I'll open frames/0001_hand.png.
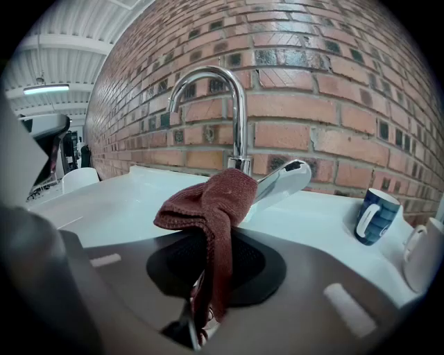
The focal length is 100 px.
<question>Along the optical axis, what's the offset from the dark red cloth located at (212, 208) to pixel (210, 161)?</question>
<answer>about 168 mm</answer>
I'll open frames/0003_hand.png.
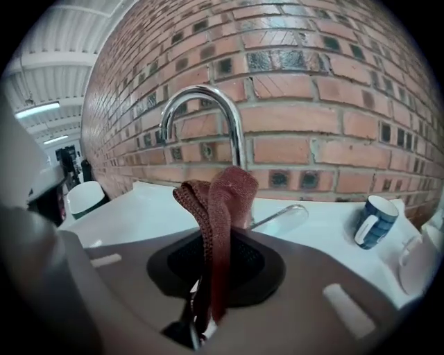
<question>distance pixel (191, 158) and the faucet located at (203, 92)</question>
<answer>about 173 mm</answer>
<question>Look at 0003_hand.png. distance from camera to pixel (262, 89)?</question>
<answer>about 158 mm</answer>
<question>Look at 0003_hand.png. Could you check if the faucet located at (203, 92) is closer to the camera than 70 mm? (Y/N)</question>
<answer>N</answer>
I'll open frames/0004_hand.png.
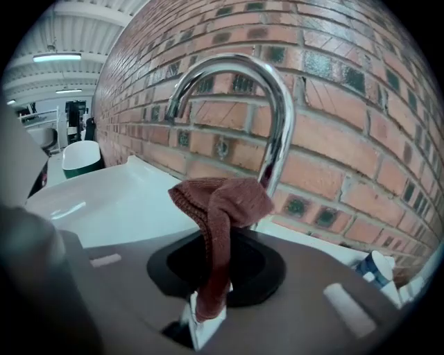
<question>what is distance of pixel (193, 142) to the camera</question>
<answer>about 219 mm</answer>
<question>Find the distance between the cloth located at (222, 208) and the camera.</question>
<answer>about 95 mm</answer>
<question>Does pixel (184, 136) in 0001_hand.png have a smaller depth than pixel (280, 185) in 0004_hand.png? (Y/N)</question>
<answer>N</answer>
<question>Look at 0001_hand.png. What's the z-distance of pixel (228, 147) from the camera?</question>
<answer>about 236 mm</answer>
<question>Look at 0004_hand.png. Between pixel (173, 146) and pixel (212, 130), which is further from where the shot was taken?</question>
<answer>pixel (173, 146)</answer>
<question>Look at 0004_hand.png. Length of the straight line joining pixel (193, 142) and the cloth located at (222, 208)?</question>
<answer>about 172 mm</answer>
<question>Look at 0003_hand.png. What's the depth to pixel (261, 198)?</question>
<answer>about 233 mm</answer>
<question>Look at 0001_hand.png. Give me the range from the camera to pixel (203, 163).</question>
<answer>about 273 mm</answer>
